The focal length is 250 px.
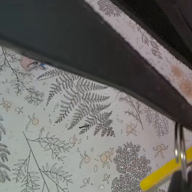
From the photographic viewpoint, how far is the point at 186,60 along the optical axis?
0.097 metres

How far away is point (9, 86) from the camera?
43.3 centimetres

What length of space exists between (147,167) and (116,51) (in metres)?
0.390

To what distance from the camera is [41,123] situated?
422mm

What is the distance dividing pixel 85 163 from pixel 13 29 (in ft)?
1.194

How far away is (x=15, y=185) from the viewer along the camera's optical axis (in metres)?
0.385

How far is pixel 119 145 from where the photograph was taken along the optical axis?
436mm

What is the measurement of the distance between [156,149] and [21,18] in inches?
16.41

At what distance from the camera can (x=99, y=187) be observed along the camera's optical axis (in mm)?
405

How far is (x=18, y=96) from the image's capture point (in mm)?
430

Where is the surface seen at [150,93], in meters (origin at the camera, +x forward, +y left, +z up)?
(0.077, -0.016, 0.000)

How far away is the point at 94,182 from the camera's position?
1.333 feet

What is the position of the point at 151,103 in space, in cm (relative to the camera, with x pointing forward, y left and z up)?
(7.9, -1.7, -0.3)

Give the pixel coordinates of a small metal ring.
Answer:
[180,147]
